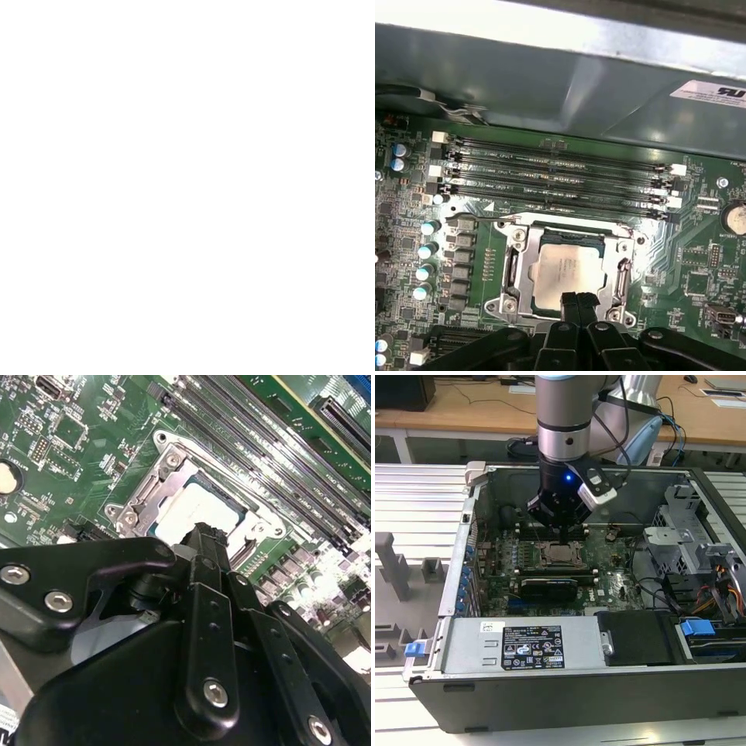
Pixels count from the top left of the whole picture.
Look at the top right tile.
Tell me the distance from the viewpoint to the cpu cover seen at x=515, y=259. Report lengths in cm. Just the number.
19.8
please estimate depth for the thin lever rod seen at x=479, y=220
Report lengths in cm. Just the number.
20.0
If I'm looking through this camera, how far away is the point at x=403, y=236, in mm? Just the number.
196
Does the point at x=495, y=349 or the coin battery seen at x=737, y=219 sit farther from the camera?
coin battery seen at x=737, y=219
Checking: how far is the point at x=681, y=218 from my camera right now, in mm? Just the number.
210
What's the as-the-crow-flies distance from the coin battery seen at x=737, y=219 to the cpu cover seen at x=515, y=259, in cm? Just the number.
15.2
